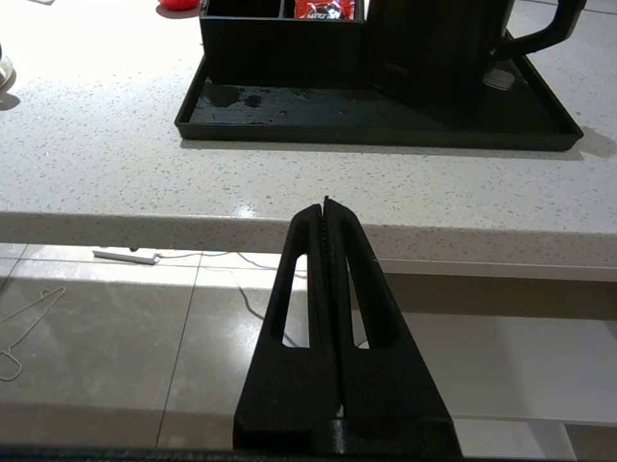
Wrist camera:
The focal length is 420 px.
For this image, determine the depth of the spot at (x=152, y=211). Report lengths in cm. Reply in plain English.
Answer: The range from the camera to the spot at (x=152, y=211) is 29.9 centimeters.
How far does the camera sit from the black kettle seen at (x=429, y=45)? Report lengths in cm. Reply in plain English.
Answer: From where the picture was taken, the black kettle seen at (x=429, y=45) is about 38.2 centimeters away.
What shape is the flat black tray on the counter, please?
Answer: The tray is rectangular.
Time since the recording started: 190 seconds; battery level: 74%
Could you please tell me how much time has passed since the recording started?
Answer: 190 seconds
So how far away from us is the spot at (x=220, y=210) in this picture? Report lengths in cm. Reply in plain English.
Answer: Relative to the camera, the spot at (x=220, y=210) sits at a depth of 30.2 centimeters.
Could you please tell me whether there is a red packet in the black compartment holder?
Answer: Yes, there is a red packet in one of its compartments.
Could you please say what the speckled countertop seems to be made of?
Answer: Stone or a stone-like material
